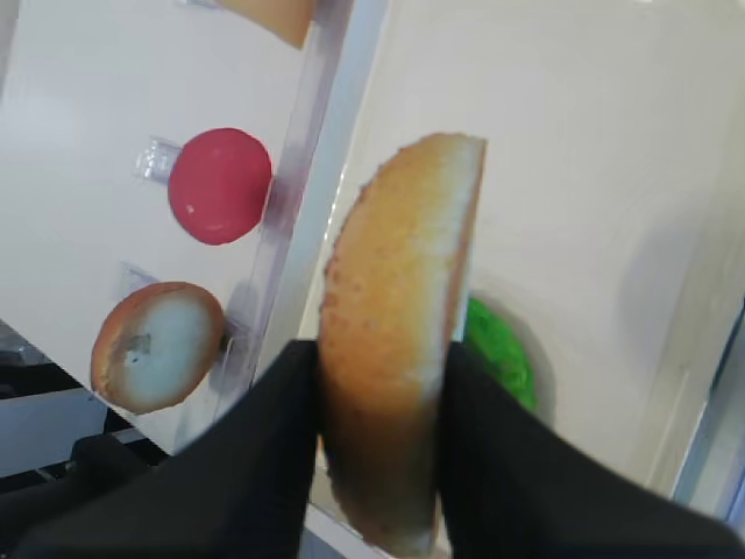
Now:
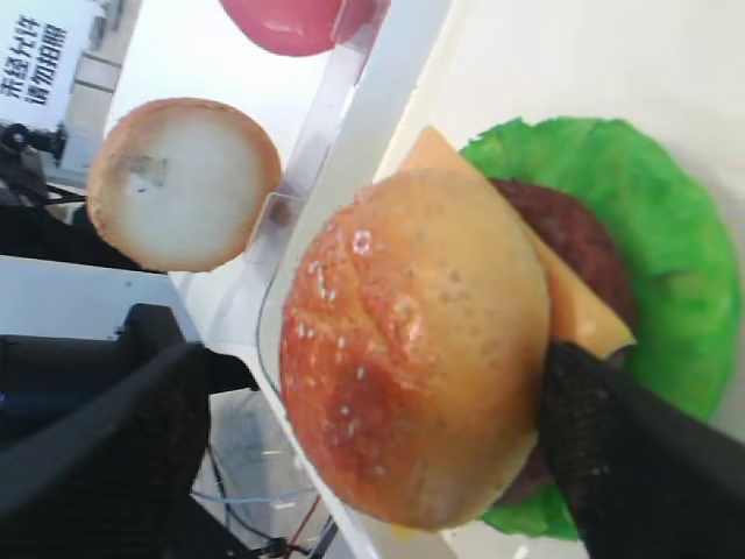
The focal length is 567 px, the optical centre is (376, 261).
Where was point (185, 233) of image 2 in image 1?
[165, 380]
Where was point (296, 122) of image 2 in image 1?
[222, 275]
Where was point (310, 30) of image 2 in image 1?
[239, 226]
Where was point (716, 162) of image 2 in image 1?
[500, 298]
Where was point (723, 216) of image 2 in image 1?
[509, 323]
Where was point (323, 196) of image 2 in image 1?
[271, 333]
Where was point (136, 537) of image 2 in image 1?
on the gripper
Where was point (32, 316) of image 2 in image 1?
out of view
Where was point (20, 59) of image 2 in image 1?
out of view
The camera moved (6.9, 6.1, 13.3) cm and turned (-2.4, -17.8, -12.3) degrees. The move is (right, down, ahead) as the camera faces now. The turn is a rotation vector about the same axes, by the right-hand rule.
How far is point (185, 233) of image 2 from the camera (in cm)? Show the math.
Match in image 1: (165, 380)
Lens distortion: small
Without the rotation = (165, 380) rotated by (2.4, 17.8, 12.3) degrees = (333, 322)
Disparity in x = 333 − 185 = 148 px
Pixels from centre = 333 − 376 = -43 px
Depth = (focal length × move right − pixels from centre × move ahead) / disparity = (567 × 6.9 − (-43) × 13.3) / 148 = (3912.3 − (-571.9)) / 148 = 4484.2 / 148 = 30.3 cm
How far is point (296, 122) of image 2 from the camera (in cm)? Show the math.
Match in image 1: (222, 275)
Lens distortion: small
Without the rotation = (222, 275) rotated by (2.4, 17.8, 12.3) degrees = (404, 238)
Disparity in y = 238 − 122 = 116 px
Pixels from centre = 238 − 261 = -23 px
Depth = (focal length × move down − pixels from centre × move ahead) / disparity = (567 × 6.1 − (-23) × 13.3) / 116 = (3458.7 − (-305.9)) / 116 = 3764.6 / 116 = 32.5 cm
